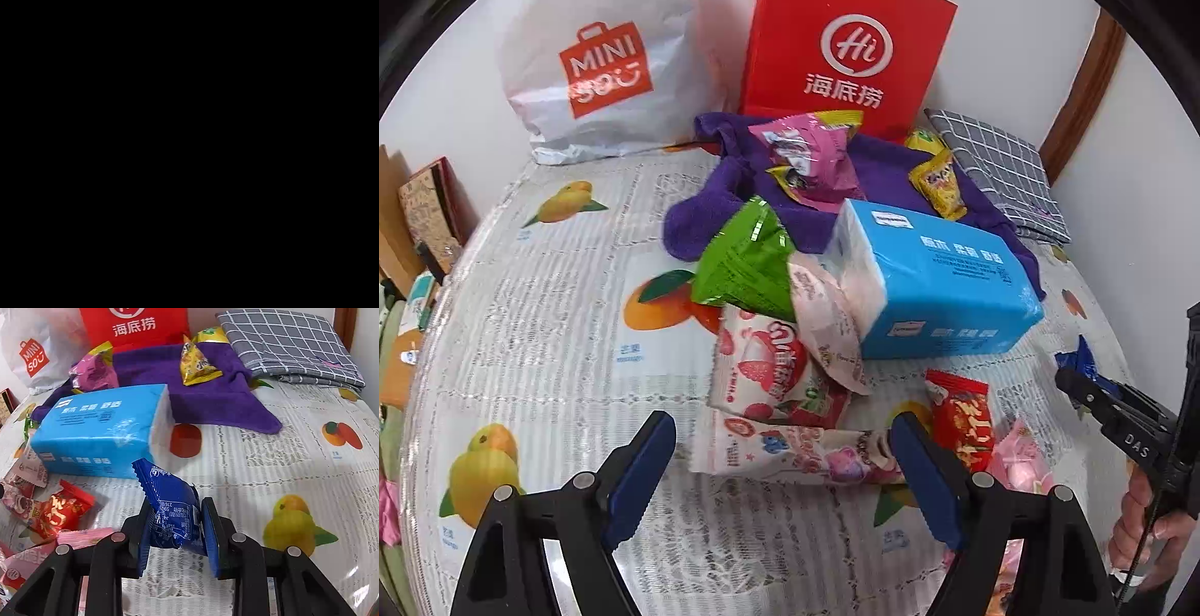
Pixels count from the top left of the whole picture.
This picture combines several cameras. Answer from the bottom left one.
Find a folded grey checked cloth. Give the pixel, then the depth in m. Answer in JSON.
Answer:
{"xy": [289, 342], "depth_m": 0.303}

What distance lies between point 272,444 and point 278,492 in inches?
2.40

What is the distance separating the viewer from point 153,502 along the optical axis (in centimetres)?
9.5

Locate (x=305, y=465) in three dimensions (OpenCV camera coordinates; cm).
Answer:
(12.6, 0.5, 17.5)

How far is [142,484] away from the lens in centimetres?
10.0

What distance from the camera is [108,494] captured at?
6.78 inches

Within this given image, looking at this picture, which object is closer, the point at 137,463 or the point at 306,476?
the point at 137,463

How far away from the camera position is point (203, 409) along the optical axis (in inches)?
8.28

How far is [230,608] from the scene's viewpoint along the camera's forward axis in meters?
0.10

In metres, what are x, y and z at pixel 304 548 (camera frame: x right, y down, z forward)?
(0.098, 0.074, 0.124)

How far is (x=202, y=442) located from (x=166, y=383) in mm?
143

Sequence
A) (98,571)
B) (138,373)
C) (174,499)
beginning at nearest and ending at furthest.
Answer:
(98,571) → (174,499) → (138,373)

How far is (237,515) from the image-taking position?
15.2 centimetres

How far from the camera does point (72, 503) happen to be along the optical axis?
144mm

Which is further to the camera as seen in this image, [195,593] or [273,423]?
[273,423]

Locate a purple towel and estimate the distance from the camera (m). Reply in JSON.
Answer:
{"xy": [205, 400], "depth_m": 0.203}

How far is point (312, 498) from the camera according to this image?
15.2cm

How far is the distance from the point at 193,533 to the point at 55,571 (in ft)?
0.23

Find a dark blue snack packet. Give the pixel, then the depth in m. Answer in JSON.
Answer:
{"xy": [172, 505], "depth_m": 0.095}

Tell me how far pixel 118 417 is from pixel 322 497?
209 mm
